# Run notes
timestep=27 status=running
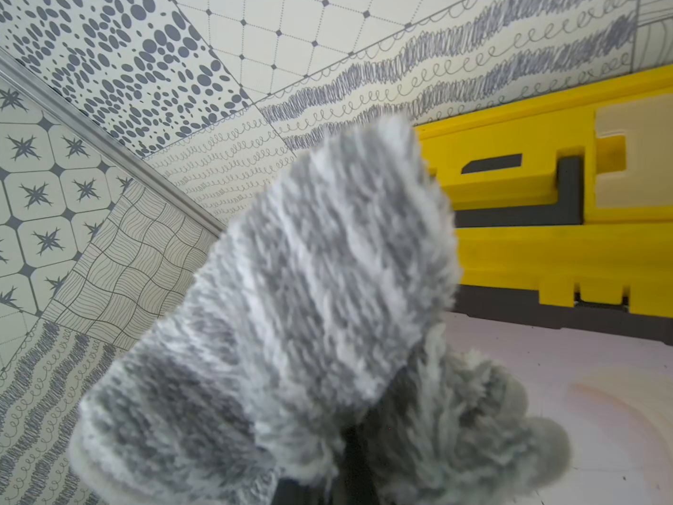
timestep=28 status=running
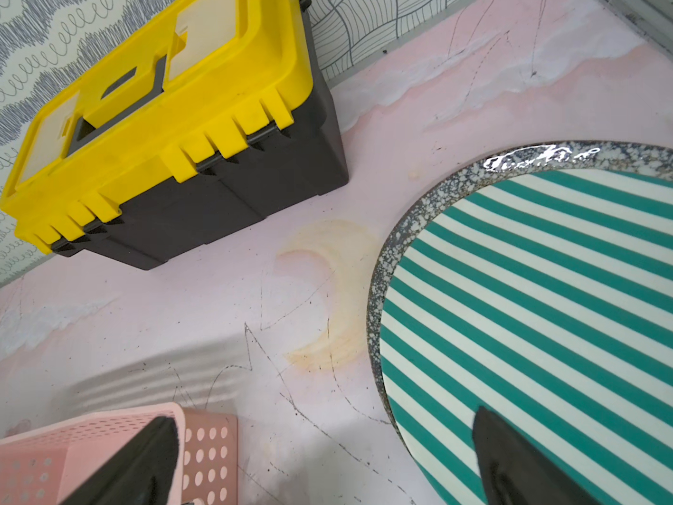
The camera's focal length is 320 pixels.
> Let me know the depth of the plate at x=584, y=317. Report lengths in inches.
~9.0 in
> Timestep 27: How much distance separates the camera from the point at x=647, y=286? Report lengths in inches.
~8.5 in
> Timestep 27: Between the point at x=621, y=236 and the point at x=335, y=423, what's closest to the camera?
the point at x=335, y=423
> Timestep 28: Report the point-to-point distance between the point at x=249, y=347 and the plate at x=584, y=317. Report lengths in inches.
~11.6 in
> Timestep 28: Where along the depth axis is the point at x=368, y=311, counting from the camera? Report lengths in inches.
~11.1 in
